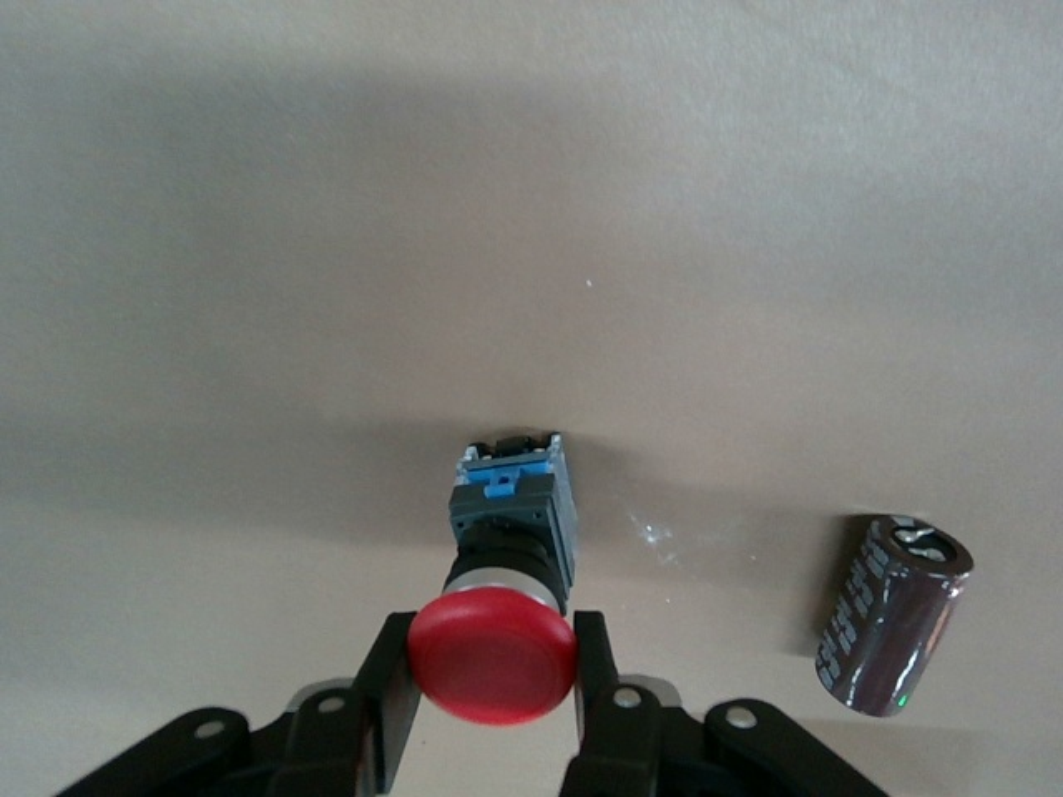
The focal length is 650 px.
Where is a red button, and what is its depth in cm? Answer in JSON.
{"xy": [495, 660], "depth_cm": 13.5}
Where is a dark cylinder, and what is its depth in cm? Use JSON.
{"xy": [891, 613], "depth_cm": 19.7}
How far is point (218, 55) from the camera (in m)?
0.158
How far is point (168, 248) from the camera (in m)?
0.179
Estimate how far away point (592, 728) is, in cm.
10.8
